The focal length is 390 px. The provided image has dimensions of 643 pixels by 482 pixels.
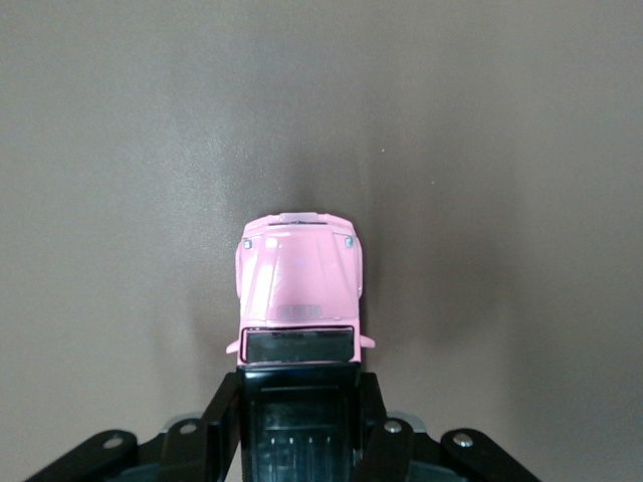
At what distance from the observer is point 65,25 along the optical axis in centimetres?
16.1

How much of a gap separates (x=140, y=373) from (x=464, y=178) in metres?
0.173

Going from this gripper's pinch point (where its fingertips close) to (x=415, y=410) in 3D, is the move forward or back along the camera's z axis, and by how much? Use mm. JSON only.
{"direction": "forward", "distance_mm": 23}

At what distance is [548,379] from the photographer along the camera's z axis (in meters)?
0.189

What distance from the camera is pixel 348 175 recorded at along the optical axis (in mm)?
174

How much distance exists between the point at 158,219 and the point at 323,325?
0.286ft

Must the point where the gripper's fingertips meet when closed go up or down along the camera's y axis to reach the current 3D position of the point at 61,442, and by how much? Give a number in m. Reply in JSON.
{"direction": "down", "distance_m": 0.029}

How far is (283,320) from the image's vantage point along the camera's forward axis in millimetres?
146

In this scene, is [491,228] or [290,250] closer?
[290,250]

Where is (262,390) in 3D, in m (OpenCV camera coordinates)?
(-0.022, 0.051, 0.138)

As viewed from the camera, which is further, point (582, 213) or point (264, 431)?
point (582, 213)

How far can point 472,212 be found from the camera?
0.586 ft

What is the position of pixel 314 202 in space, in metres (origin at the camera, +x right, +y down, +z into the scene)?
(-0.004, -0.019, 0.174)

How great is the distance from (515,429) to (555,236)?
0.097 m

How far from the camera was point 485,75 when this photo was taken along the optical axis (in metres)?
0.173

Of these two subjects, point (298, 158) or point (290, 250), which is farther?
point (298, 158)

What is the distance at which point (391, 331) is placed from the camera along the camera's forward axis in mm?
183

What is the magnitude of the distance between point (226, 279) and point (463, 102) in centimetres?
13.3

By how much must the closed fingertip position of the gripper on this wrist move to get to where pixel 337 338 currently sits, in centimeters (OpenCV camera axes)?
(1.5, -2.7, -1.8)

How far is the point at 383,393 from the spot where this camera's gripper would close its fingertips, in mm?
45

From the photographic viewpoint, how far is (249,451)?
13.7 centimetres

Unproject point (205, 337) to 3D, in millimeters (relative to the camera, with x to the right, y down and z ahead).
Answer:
(-55, 42, 178)

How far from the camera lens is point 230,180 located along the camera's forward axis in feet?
0.562

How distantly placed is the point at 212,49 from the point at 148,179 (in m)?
0.062
